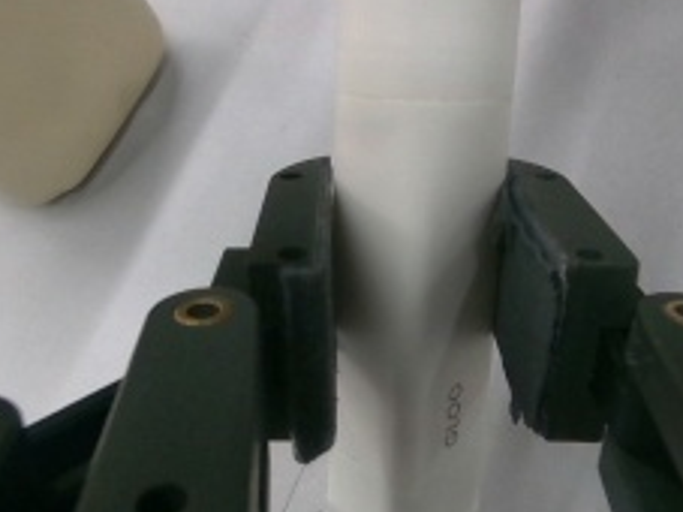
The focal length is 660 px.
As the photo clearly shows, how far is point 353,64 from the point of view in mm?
97

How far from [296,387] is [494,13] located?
5.9cm

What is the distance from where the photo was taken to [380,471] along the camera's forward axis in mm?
115

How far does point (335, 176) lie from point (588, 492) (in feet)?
0.281

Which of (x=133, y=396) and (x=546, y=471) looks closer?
(x=133, y=396)

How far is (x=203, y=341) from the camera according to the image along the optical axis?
7.3 cm

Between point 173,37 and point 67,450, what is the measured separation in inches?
7.80

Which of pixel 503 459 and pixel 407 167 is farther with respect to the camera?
pixel 503 459

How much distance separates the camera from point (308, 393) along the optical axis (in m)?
0.087

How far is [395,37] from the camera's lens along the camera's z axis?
0.092 metres

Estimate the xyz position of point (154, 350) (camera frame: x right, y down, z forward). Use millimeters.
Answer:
(-20, 10, 71)

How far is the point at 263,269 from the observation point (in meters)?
0.083

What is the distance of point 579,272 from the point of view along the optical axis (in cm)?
8.0

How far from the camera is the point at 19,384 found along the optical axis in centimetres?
19.9

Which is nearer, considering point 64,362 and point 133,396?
point 133,396

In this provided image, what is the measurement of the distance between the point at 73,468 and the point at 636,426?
0.214 feet

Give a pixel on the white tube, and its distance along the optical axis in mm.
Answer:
(419,218), 99 mm

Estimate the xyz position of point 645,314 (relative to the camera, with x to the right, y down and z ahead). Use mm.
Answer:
(36, 7, 76)
